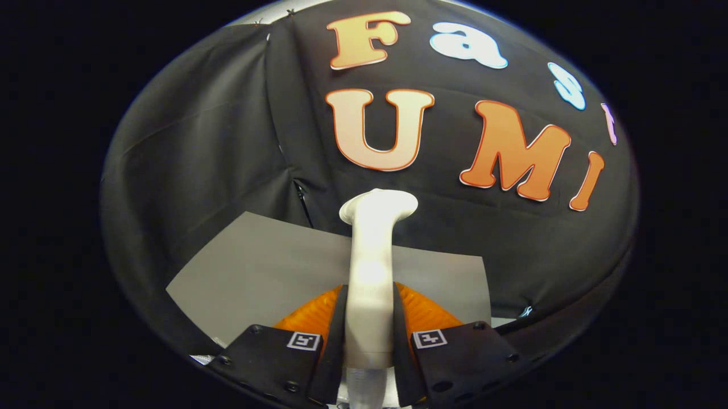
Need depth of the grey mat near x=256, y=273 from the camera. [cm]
25.1 centimetres
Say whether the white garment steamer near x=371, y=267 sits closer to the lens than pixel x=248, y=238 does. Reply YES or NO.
YES
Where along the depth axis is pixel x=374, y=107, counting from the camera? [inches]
19.5 inches
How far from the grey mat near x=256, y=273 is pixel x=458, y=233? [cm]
76.4 centimetres
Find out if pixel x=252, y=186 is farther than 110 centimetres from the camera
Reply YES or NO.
NO
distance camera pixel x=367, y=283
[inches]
4.9 inches
